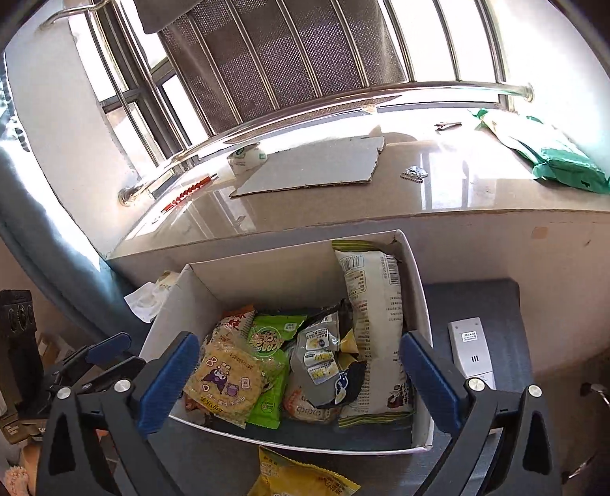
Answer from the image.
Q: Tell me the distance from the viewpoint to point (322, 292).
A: About 305 mm from the camera.
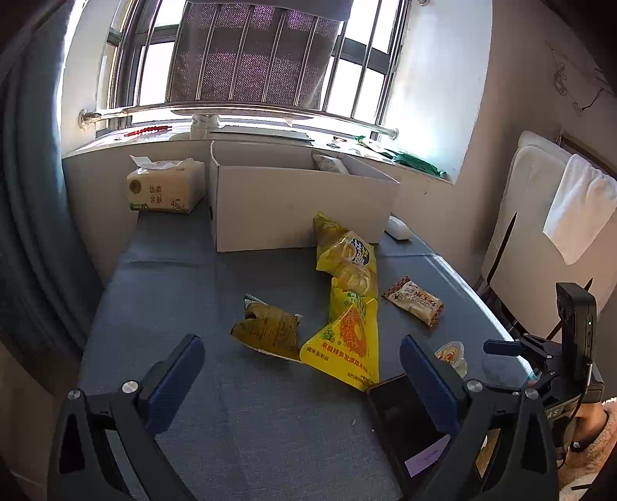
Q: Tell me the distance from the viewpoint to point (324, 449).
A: About 141 mm from the camera.
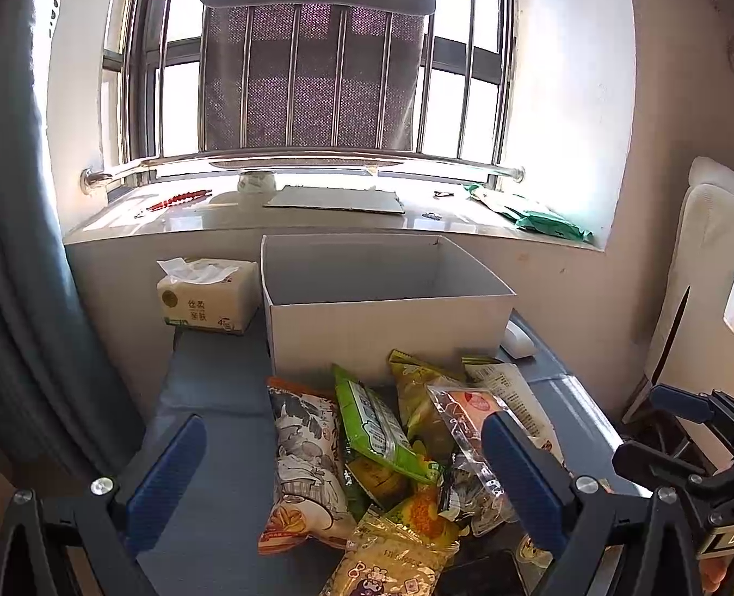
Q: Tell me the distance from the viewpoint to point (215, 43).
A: About 656 mm from the camera.
